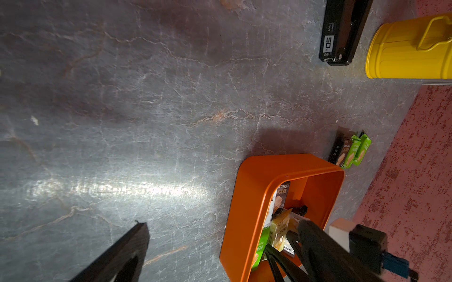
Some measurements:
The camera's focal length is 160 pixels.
> If objects were handed over in order from the top of the image to the bottom, which of the black stapler or the green packet seen at x=355, y=139 would be handed over last?
the green packet
> In a 180-degree rotated copy of this photo, is the gripper to the right of the green packet seen at x=355, y=139?
yes
> To approach the black stapler from its side facing toward the gripper, should you come in from the right or left, in the camera's view?
left
